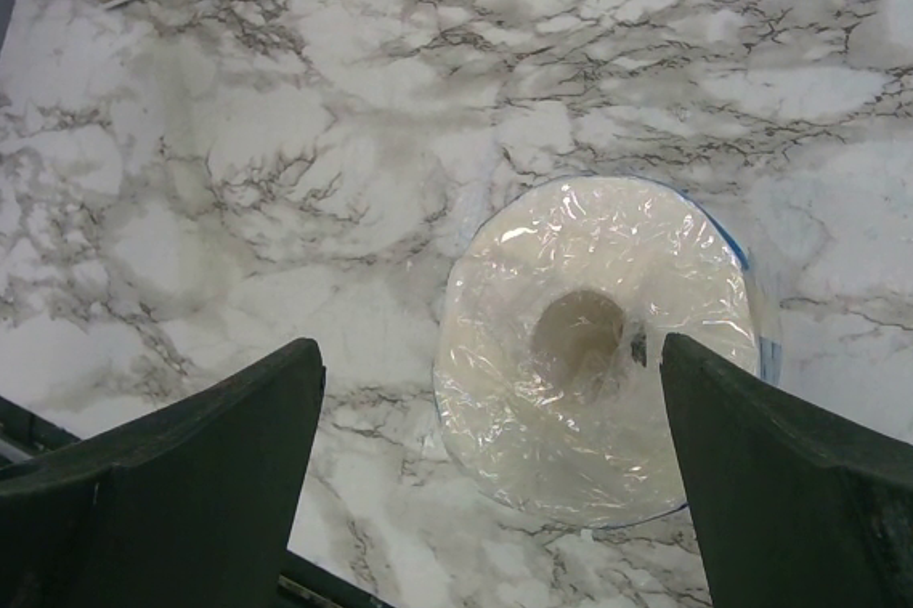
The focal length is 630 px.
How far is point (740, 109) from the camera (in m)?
0.291
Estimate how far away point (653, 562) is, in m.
0.277
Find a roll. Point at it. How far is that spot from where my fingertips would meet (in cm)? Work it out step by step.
Where the fingertips would meet: at (488, 353), depth ≈ 14.9 cm
Roll: at (568, 291), depth ≈ 20.0 cm
Ahead = object depth - fingertip depth = 20.0 - 14.9 = 5.1 cm
Right of the fingertips ≈ 2.3 cm
Down from the fingertips ≈ -1.3 cm
Total distance = √(ahead² + right² + down²) = √(5.1² + 2.3² + (-1.3)²) = 5.7 cm
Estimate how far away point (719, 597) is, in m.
0.110
